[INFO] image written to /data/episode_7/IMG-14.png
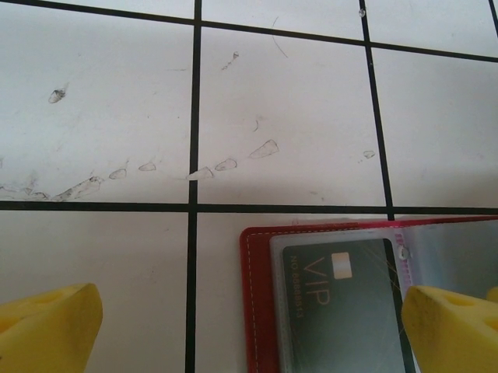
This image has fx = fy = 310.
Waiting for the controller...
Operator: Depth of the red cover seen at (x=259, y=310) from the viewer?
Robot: 12.8 cm
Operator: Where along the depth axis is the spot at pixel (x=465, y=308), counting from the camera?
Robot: 7.4 cm
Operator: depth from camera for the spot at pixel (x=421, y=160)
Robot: 16.9 cm
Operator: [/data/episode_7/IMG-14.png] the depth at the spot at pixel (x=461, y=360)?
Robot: 7.0 cm
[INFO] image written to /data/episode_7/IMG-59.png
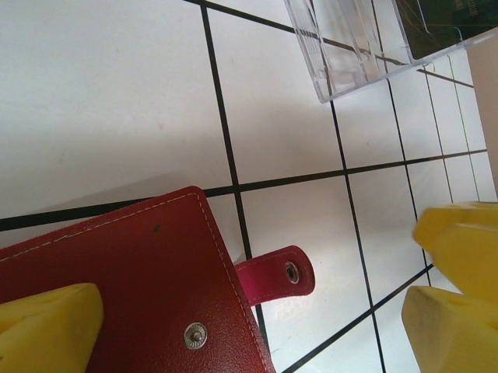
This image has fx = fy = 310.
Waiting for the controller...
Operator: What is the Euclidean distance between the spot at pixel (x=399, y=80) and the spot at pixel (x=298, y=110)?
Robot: 16.9 cm
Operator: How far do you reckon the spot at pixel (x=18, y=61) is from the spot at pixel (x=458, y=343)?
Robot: 15.6 cm
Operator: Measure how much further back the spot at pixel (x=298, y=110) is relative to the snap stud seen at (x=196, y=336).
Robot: 8.8 cm
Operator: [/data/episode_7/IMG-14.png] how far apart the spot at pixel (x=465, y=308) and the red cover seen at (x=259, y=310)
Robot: 7.5 cm
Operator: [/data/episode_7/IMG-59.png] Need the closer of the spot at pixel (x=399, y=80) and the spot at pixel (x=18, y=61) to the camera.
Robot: the spot at pixel (x=18, y=61)
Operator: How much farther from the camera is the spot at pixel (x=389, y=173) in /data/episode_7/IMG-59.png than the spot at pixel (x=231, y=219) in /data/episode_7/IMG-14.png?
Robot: 12.2 cm
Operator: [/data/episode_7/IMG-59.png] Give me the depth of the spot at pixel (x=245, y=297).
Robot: 12.5 cm
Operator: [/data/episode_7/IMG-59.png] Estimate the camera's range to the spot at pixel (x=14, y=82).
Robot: 10.5 cm
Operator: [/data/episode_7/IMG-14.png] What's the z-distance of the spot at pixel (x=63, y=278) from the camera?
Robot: 12.3 cm
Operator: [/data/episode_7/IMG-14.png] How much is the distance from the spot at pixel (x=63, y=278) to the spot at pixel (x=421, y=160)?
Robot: 18.4 cm
